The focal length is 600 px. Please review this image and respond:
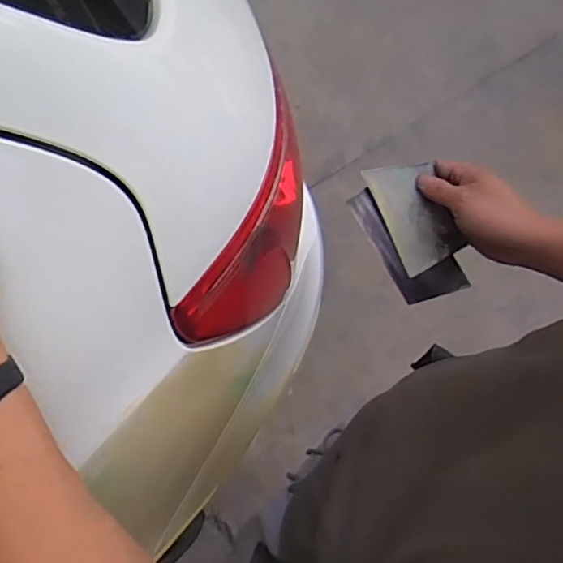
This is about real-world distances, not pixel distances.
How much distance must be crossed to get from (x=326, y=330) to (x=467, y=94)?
93.4 centimetres

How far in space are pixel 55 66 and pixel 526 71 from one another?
1.922 meters

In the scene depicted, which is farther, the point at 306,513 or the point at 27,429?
the point at 306,513

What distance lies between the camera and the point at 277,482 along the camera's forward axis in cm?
139.9

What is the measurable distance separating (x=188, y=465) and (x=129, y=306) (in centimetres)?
23.2

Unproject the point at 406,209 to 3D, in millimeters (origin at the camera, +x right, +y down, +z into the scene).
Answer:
(125, -72, 607)

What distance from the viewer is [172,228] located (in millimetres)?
508

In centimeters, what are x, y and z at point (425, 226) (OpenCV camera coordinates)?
(14.6, -5.6, 61.2)

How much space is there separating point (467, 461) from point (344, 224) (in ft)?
4.447

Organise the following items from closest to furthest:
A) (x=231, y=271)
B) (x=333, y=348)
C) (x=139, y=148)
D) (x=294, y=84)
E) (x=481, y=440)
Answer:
(x=481, y=440)
(x=139, y=148)
(x=231, y=271)
(x=333, y=348)
(x=294, y=84)

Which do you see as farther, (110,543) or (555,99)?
(555,99)

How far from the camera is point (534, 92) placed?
1895 millimetres

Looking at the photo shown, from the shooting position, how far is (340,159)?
175.6 cm

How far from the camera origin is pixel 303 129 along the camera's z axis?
1.716m

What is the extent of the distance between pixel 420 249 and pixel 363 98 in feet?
4.177

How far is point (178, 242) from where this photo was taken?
1.685 feet

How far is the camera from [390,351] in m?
1.483

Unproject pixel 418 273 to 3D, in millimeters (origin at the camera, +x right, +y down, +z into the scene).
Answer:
(139, -8, 614)

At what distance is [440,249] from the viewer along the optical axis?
2.023 feet

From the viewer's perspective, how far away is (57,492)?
0.337 metres

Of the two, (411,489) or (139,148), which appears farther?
(139,148)

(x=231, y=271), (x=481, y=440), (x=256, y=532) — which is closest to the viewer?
(x=481, y=440)

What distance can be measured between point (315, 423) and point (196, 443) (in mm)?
858
